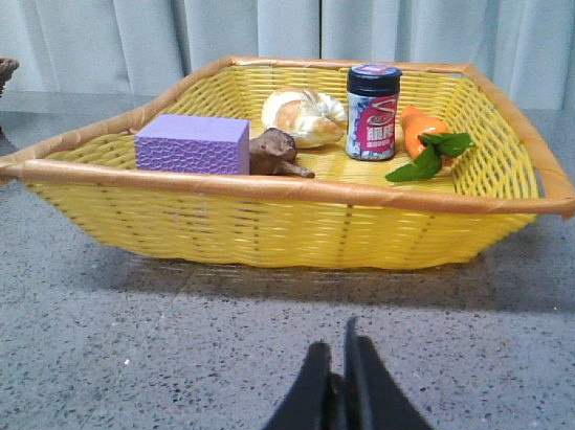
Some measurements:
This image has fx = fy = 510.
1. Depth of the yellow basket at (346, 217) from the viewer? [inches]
9.8 in
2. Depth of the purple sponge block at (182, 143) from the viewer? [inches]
12.0 in
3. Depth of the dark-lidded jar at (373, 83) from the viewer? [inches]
17.4 in
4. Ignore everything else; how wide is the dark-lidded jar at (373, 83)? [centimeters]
4.1 cm
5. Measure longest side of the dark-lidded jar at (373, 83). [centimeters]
8.4 cm
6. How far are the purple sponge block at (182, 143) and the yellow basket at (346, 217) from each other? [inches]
4.7 in
